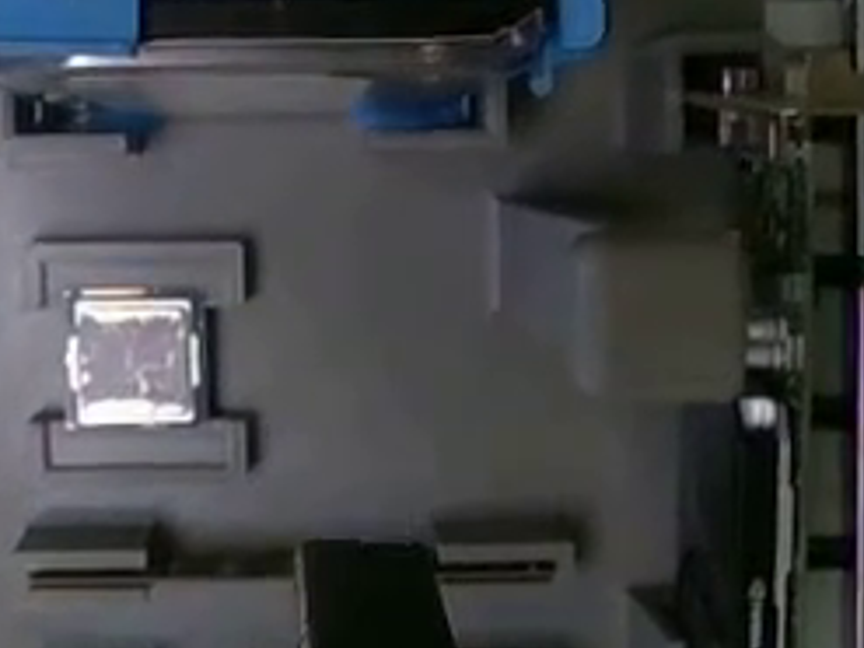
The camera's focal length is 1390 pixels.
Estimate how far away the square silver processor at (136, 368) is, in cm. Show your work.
Real size ≈ 3.5 cm
Endpoints: (136, 292), (136, 425)
Size in pixels = 425 - 292 = 133 px
Depth = focal length · real size / size in pixels = 1390 · 3.5 / 133 = 36.6 cm
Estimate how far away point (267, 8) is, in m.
0.225
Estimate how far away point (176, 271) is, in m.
0.362
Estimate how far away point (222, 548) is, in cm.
37.2
